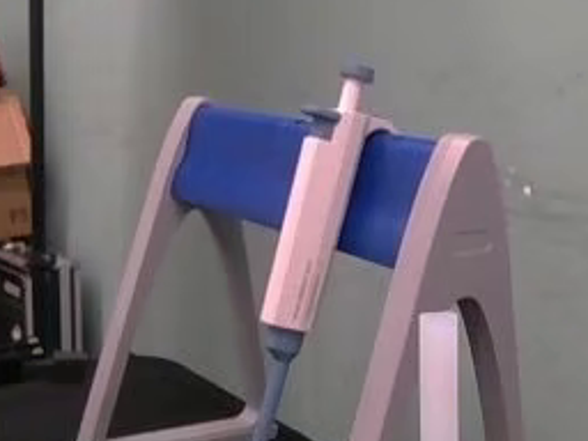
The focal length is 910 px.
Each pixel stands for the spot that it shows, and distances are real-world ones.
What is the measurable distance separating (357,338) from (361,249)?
0.63 meters

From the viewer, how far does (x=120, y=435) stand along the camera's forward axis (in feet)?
2.45

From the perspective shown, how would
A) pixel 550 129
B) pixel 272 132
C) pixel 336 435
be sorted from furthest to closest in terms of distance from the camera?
pixel 336 435
pixel 550 129
pixel 272 132

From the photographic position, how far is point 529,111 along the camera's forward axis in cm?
86.1

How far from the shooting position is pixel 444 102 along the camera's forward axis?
956 mm

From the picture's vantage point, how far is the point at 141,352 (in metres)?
1.61

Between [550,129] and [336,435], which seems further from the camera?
[336,435]

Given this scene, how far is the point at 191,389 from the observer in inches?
33.38

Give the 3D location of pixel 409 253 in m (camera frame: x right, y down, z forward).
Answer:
(0.056, 0.016, 0.433)

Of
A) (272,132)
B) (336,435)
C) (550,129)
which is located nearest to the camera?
(272,132)

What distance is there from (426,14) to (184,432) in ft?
1.70

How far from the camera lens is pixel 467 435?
3.089 feet

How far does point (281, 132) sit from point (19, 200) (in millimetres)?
1441

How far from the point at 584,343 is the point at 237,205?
1.332 ft

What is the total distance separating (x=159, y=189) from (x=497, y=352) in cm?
29.3

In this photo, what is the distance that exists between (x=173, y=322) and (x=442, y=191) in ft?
3.78

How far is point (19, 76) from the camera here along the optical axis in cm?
203.9

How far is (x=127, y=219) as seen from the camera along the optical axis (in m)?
1.62

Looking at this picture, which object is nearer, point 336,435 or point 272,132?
point 272,132

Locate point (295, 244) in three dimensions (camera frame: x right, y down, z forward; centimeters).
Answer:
(0.1, 1.3, 47.8)

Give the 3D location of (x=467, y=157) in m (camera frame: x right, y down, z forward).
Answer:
(0.084, -0.030, 0.430)

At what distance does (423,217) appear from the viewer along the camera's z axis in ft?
1.42
